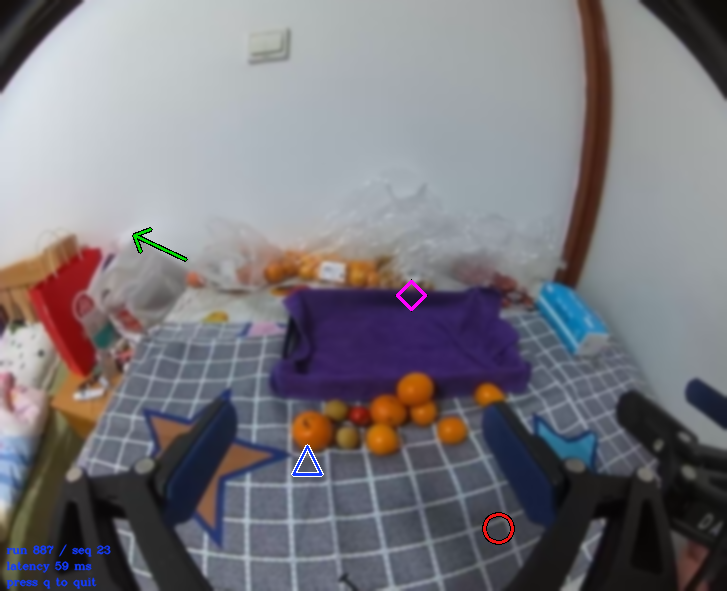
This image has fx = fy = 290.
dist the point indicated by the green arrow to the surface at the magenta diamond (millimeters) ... 583
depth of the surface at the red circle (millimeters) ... 196
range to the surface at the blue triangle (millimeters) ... 264
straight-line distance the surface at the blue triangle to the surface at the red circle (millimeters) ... 210
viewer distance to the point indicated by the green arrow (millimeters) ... 475
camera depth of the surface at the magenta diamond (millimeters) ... 512
